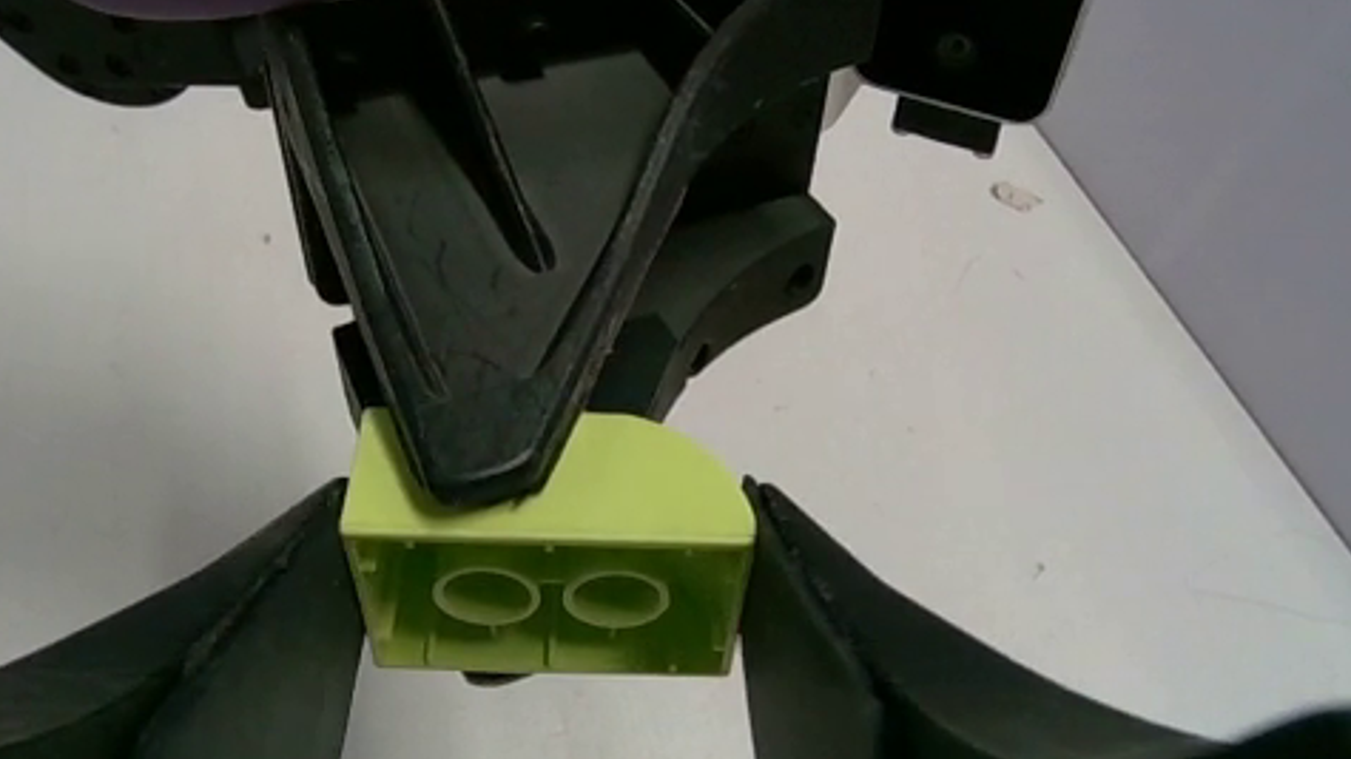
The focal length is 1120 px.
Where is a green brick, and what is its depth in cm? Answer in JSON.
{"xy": [615, 569], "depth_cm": 12.9}
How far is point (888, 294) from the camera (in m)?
0.61
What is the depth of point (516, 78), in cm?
16.8
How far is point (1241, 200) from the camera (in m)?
0.58
